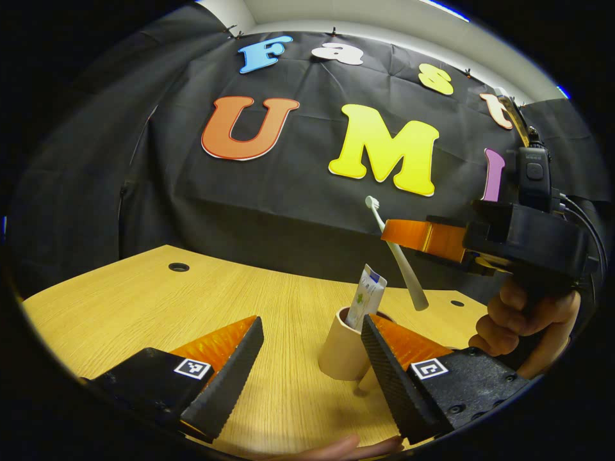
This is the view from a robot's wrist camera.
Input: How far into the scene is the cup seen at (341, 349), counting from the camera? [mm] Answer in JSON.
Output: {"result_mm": 179}
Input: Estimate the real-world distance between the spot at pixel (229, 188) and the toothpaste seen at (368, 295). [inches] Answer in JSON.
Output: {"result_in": 19.7}
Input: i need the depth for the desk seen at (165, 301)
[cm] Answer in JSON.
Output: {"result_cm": 26.8}
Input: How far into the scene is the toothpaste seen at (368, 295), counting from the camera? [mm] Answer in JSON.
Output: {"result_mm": 171}
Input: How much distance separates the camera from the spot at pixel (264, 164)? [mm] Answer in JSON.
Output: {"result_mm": 542}
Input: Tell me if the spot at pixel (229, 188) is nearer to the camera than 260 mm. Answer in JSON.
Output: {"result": false}
